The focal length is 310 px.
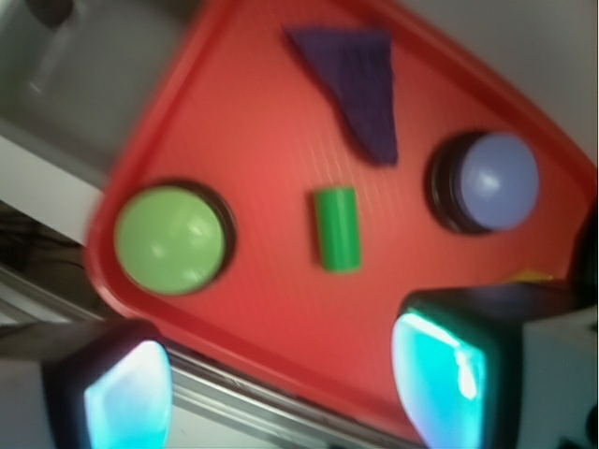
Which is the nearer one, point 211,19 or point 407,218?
point 211,19

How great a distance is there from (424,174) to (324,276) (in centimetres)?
11.2

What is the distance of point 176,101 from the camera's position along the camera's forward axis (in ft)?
0.696

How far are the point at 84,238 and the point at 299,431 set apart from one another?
0.738ft

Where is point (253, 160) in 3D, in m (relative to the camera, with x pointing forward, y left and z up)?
(0.227, 0.023, 0.050)

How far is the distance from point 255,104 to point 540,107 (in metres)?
0.238

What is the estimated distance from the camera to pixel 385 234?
24.2cm

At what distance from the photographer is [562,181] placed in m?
0.254

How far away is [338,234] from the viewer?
0.695 feet

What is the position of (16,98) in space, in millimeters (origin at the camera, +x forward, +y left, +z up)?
(204, 196, 95)

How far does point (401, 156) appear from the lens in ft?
0.776

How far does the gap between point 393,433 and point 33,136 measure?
374mm

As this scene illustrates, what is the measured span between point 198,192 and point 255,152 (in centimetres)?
5.1

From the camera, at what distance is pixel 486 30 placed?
23.1 centimetres

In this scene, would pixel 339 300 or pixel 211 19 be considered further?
pixel 339 300

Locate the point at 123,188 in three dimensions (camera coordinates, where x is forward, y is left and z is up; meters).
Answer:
(0.210, 0.112, 0.028)

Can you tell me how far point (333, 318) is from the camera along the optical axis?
246 millimetres

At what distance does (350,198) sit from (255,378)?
0.511 ft

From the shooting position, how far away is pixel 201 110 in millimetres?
220

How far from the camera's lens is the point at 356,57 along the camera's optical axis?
212mm
